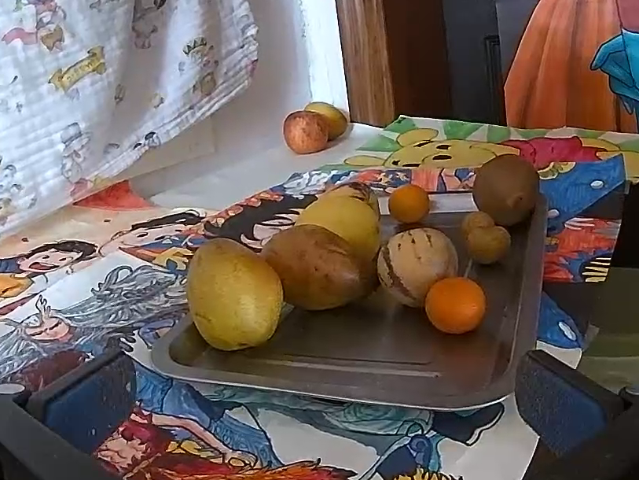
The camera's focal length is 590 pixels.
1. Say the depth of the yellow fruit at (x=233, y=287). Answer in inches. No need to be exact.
13 inches.
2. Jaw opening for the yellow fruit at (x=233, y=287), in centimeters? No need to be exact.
Something like 5 centimeters.
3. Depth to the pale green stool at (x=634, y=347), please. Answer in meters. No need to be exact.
The depth is 0.72 meters.
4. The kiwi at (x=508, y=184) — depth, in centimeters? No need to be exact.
About 44 centimeters from the camera.
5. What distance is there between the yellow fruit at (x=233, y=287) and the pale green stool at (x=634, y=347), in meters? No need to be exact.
0.64 meters or so.
